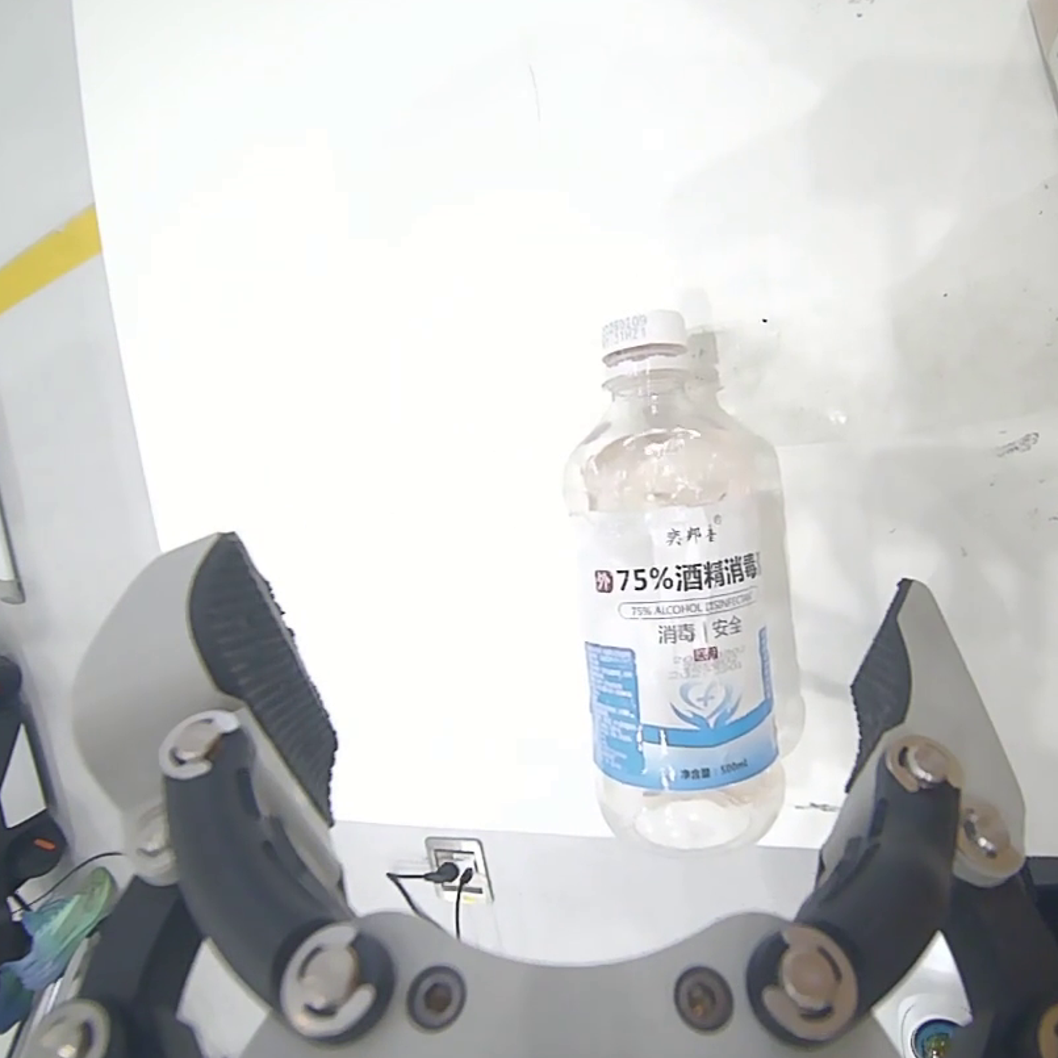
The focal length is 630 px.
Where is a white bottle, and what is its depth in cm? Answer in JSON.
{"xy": [697, 609], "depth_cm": 19.1}
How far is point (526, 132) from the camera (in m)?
0.249
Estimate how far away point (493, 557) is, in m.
0.282
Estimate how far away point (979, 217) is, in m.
0.198
